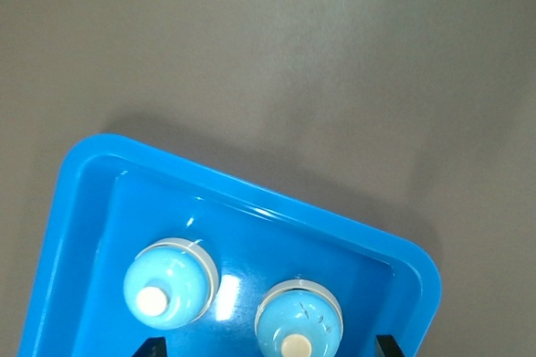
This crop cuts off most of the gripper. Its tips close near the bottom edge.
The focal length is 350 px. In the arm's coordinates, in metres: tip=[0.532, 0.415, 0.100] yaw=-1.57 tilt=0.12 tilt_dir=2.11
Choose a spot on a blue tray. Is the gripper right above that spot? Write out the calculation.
Blue tray: at (126, 194)
Where the gripper would land: (291, 270)
Gap right in the picture ≈ -0.121 m
Gap up in the picture ≈ 0.057 m
Picture right, in the arm's axes = (cos(yaw), sin(yaw)) = (cos(-1.57), sin(-1.57)) = (0.001, -1.000)
Picture up, in the arm's axes = (-sin(yaw), cos(yaw)) = (1.000, 0.001)
Move = gap right × picture right + gap up × picture up = -0.121 × (0.001, -1.000) + 0.057 × (1.000, 0.001) = (0.057, 0.121) m
Target = tip + move = (0.532, 0.415) + (0.057, 0.121) = (0.589, 0.536) m
Length of the move = √(0.057² + 0.121²) = 0.134 m
Lined up (within 0.02 m)? 0.134 ≥ 0.02, so no
